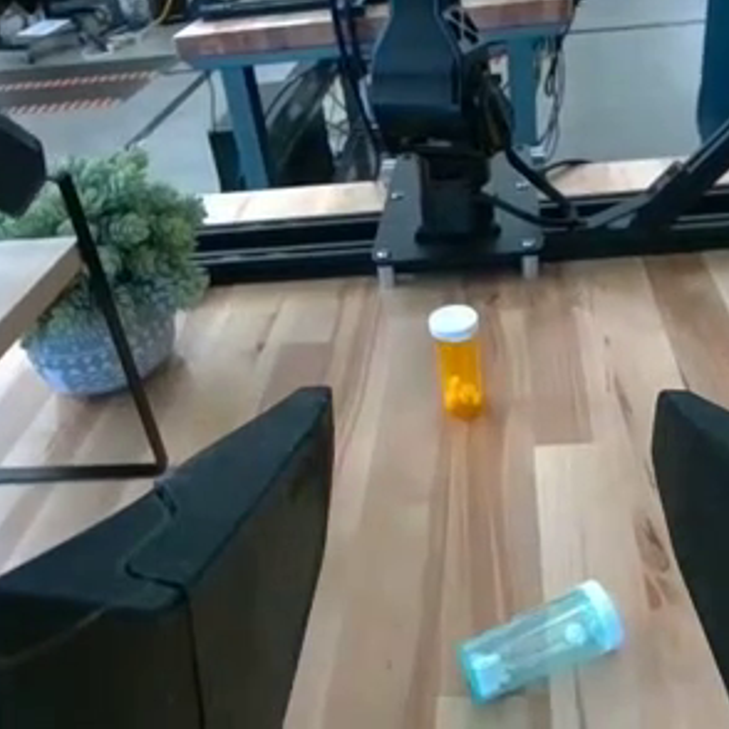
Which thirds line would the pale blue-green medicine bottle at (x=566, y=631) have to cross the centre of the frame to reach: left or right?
left
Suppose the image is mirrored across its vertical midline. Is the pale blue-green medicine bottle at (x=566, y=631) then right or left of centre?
left
